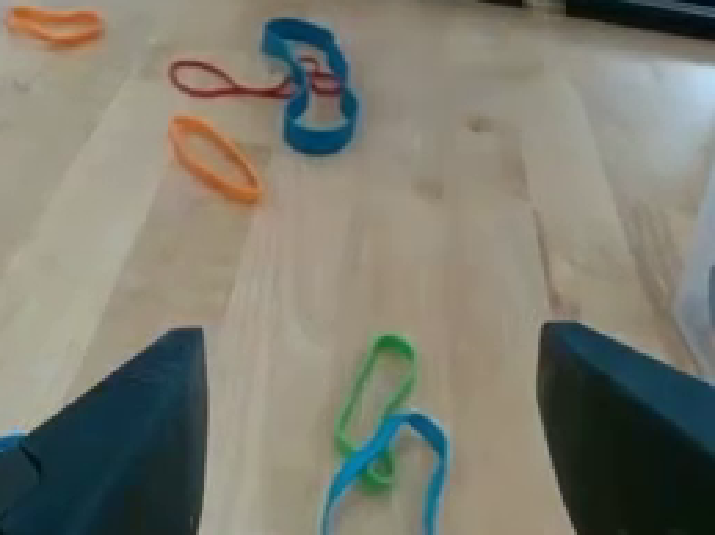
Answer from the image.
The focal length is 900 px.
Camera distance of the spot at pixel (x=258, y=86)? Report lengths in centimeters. 52.4 cm
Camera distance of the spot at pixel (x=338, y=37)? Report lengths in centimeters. 59.9 cm
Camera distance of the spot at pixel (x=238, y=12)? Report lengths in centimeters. 60.6 cm
